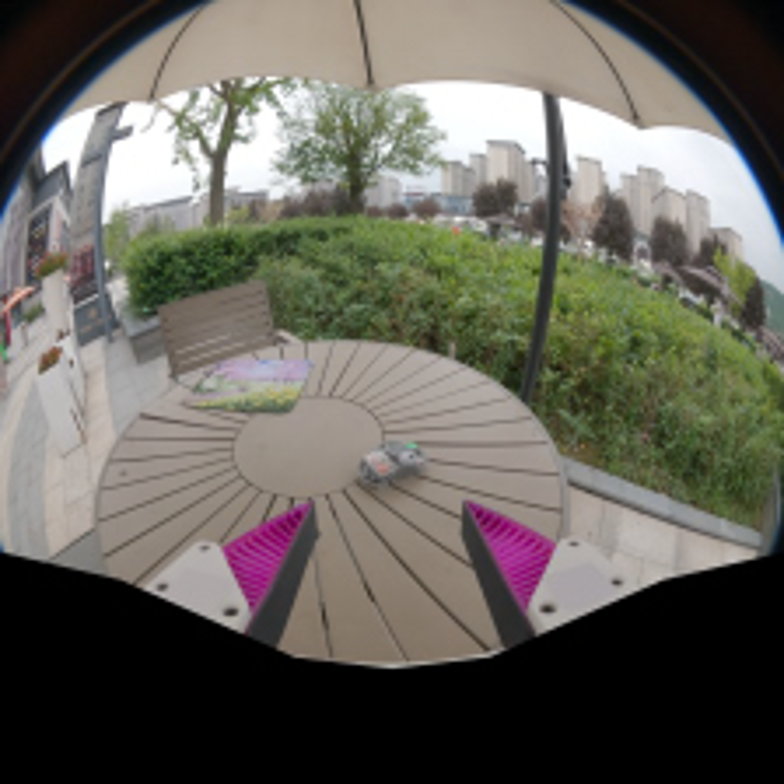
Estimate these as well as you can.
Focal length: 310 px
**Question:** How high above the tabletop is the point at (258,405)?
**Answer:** around 0 mm

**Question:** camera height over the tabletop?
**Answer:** around 329 mm

